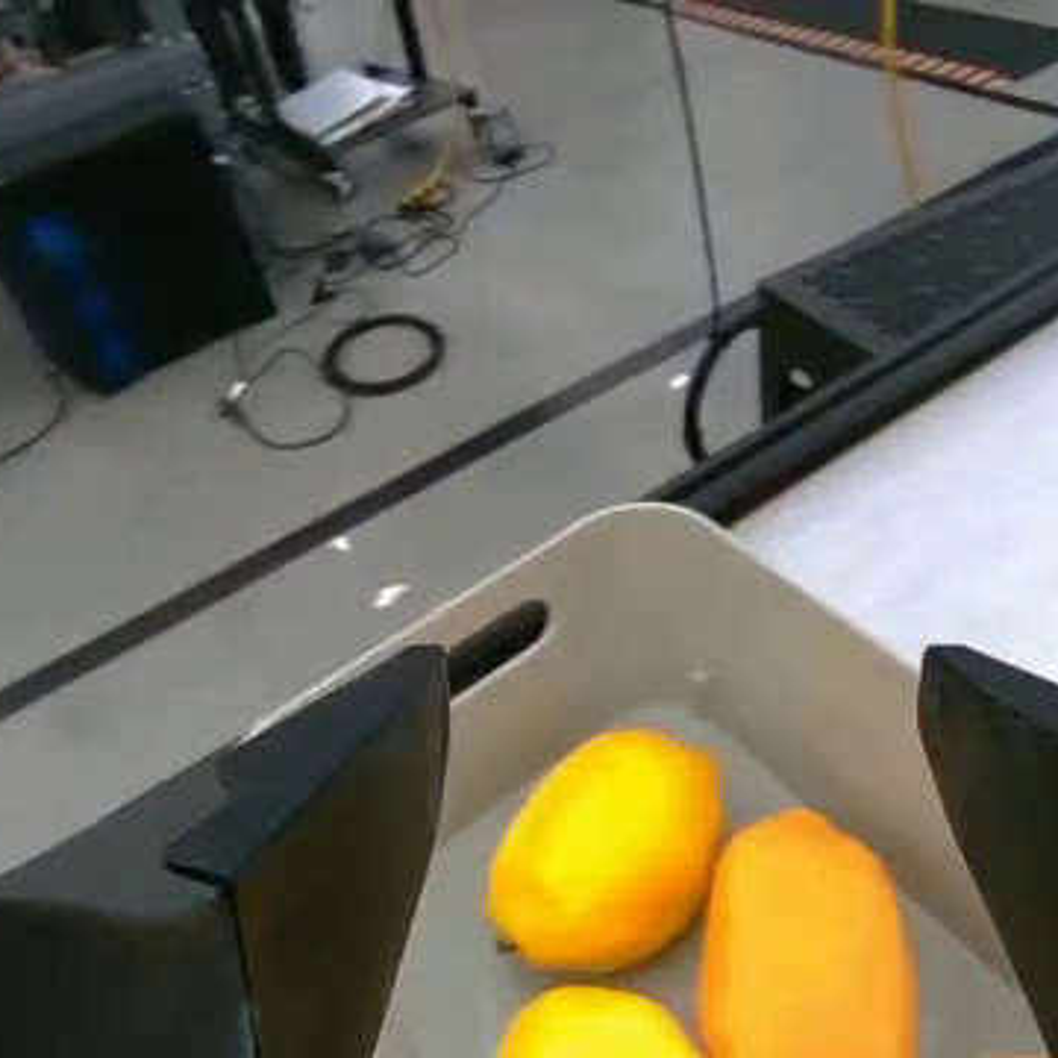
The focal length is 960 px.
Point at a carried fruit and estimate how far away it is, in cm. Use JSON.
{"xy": [612, 836], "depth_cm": 23.4}
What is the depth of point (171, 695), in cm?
150.9
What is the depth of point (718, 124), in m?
2.81
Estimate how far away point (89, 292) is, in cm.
205.4
